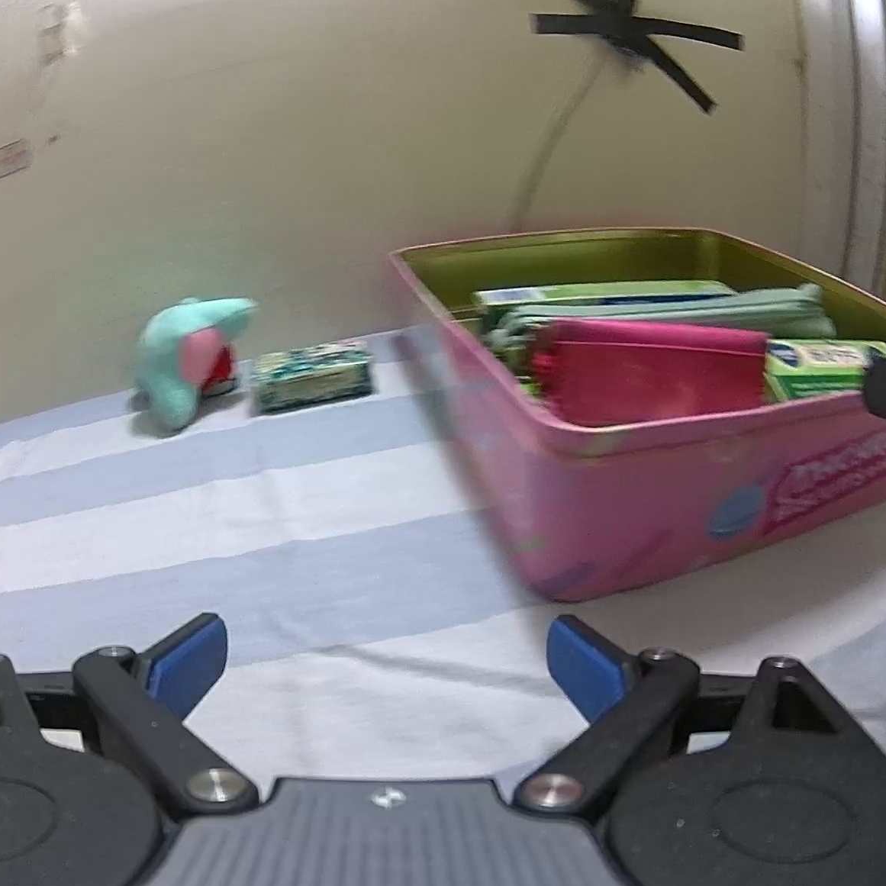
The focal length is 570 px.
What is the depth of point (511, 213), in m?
0.420
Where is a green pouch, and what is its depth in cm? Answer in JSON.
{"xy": [665, 311], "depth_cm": 27.2}
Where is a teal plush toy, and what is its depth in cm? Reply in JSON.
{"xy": [185, 357], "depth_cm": 33.7}
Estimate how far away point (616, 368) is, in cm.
21.2
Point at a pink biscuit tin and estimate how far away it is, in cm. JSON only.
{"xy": [665, 494], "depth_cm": 17.6}
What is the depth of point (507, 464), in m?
0.207
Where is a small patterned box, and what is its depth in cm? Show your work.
Position in the image: (314, 374)
Endpoints: (250, 387), (373, 366)
Size in pixels = √((373 - 250)² + (387 - 366)²) = 125 px
True size ≈ 7.7 cm
Distance = focal length · true size / size in pixels = 570 · 7.7 / 125 = 35.1 cm
